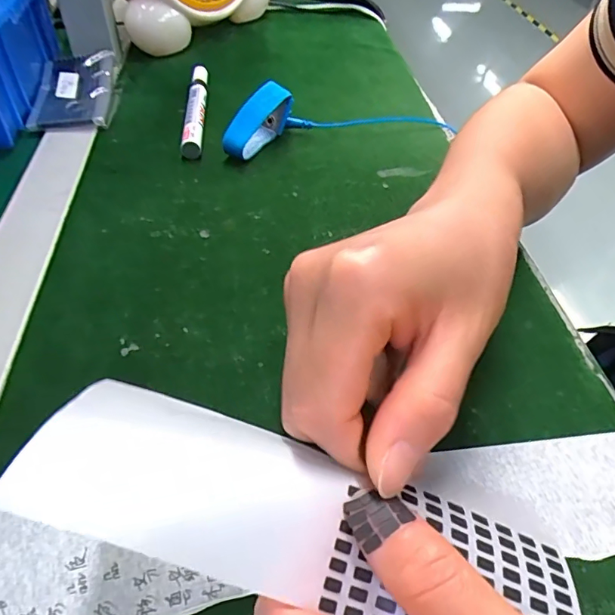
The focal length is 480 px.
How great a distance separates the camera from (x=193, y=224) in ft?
1.028

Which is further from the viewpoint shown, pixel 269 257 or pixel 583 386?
pixel 269 257

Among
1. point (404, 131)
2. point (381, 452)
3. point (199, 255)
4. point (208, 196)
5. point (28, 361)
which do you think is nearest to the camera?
point (381, 452)

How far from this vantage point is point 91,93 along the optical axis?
402 mm

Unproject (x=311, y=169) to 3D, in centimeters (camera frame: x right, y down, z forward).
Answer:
(0.3, -10.5, 36.4)

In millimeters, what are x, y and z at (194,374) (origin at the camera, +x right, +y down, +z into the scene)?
(-56, 33, 236)

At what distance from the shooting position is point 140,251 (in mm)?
294

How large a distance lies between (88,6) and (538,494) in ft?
1.716

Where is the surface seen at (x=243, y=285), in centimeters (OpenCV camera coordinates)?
(-3.8, -1.3, 28.1)

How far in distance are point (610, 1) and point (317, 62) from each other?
304 millimetres

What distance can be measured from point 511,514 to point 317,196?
23.3 cm

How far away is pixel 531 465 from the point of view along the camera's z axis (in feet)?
0.693

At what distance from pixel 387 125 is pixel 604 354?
245 millimetres

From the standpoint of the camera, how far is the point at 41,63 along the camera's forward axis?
17.07 inches

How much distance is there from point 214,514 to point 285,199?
248 mm

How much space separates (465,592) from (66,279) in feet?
0.829

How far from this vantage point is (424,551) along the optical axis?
0.119 metres

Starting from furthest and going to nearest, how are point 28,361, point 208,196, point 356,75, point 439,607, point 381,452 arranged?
point 356,75 > point 208,196 > point 28,361 > point 381,452 > point 439,607

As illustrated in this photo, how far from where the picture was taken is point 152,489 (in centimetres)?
13.1

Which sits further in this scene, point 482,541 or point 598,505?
point 598,505

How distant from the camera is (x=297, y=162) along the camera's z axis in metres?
0.371

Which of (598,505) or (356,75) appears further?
(356,75)

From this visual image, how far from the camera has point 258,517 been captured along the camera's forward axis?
0.133 m
